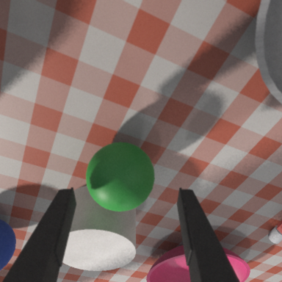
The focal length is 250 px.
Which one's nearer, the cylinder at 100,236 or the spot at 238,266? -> The cylinder at 100,236 is closer.
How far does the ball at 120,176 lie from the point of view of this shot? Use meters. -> The camera is 0.127 m from the ball at 120,176.
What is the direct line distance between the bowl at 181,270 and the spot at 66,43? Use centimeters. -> Around 24.2 cm.
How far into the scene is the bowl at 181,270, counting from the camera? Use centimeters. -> It's roughly 26.0 cm from the lens.
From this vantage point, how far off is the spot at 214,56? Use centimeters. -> 12.3 cm.
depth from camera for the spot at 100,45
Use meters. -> 0.119 m from the camera.
